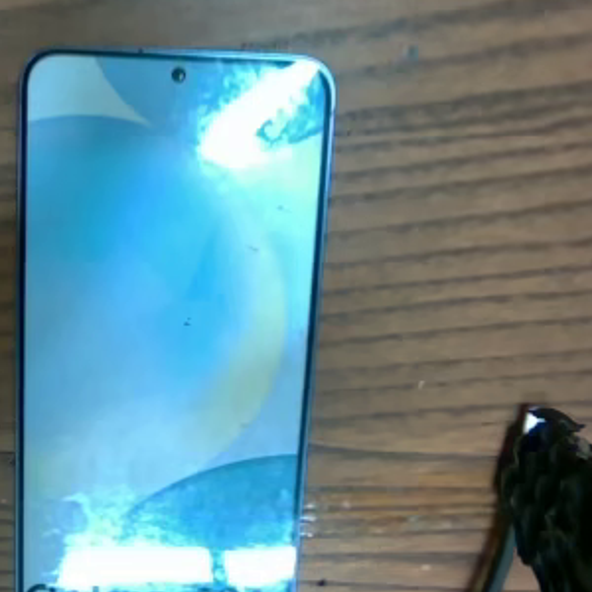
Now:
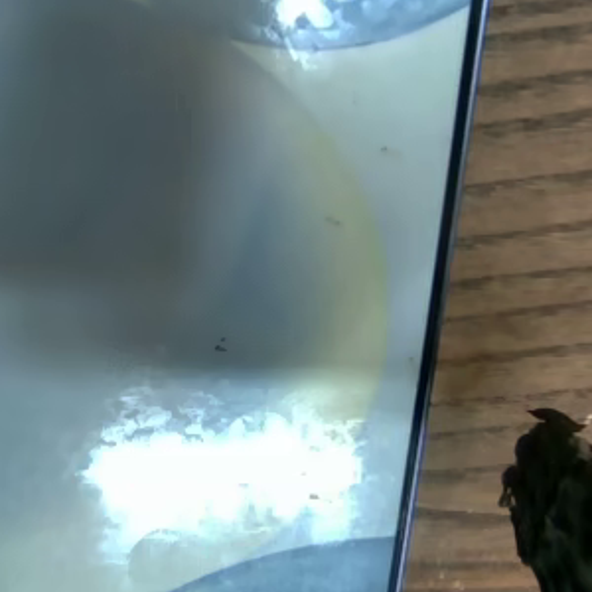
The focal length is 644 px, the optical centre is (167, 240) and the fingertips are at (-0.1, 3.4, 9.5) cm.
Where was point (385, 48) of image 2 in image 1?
[278, 152]
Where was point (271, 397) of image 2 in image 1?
[216, 356]
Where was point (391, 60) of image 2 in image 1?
[282, 159]
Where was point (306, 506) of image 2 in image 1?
[239, 432]
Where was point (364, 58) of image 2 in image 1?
[267, 157]
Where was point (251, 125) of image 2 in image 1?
[206, 192]
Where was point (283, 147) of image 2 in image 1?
[224, 204]
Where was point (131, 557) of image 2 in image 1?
[128, 468]
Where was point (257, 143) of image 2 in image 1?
[209, 202]
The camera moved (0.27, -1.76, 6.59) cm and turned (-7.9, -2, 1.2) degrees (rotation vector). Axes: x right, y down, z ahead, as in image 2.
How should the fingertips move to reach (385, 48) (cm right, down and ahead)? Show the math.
In image 1: (278, 152)
Lens distortion: small
Without the rotation = (278, 152) rotated by (7.9, 2, -1.2) degrees = (302, 56)
Disparity in x = 302 − 385 = -83 px
Pixels from centre = 302 − 167 = 135 px
Depth = (focal length × move right − pixels from centre × move ahead) ÷ disparity = (644 × 0.27 − 135 × 6.59) ÷ (-83) = (173.88 − 889.65) ÷ (-83) = -715.77 ÷ (-83) = 8.6 cm
Right of the camera = (x − centre x) × depth ÷ focal length = (385 − 167) × 8.6 ÷ 644 = 2.9 cm
Down from the camera = (y − centre y) × depth ÷ focal length = (48 − 240) × 8.6 ÷ 644 = -2.6 cm
From the fingertips = (right, down, depth) − fingertips = (2.9, -2.6, 8.6) − (-0.1, 3.4, 9.5) = (3.0, -6.0, -0.9) cm
Would closing now pinch that exact spot? no
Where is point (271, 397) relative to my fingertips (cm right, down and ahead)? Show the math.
In image 1: (216, 356)
Lens distortion: small
Without the rotation = (216, 356) rotated by (7.9, 2, -1.2) degrees = (239, 265)
Disparity in y = 265 − 397 = -132 px
Pixels from centre = 265 − 240 = 25 px
Depth = (focal length × move down − pixels from centre × move ahead) ÷ disparity = (644 × (-1.76) − 25 × 6.59) ÷ (-132) = (-1133.44 − 164.75) ÷ (-132) = -1298.19 ÷ (-132) = 9.8 cm
Right of the camera = (x − centre x) × depth ÷ focal length = (271 − 167) × 9.8 ÷ 644 = 1.6 cm
Down from the camera = (y − centre y) × depth ÷ focal length = (397 − 240) × 9.8 ÷ 644 = 2.4 cm
From the fingertips = (right, down, depth) − fingertips = (1.6, 2.4, 9.8) − (-0.1, 3.4, 9.5) = (1.7, -1.0, 0.3) cm
Would closing now pinch that exact spot? maybe
